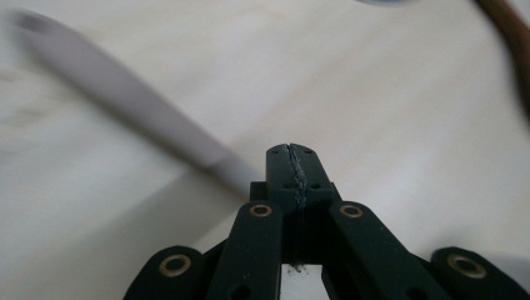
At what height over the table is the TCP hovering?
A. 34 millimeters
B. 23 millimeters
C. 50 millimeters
A. 34 millimeters

